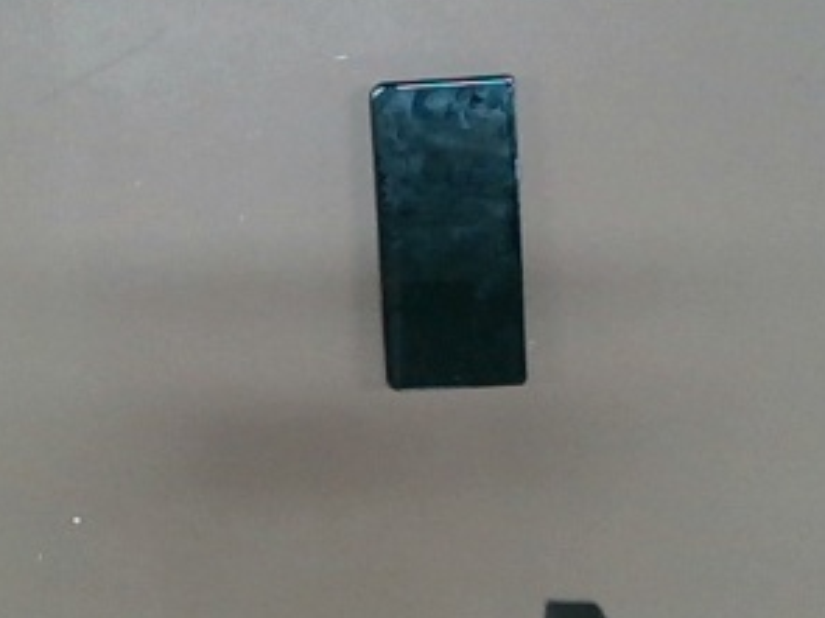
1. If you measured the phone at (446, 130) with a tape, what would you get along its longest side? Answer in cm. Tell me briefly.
The longest side of the phone at (446, 130) is approximately 15.4 cm.
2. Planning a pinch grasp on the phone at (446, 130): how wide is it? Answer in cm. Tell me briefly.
The span of the phone at (446, 130) from edge to edge is 7.0 cm.
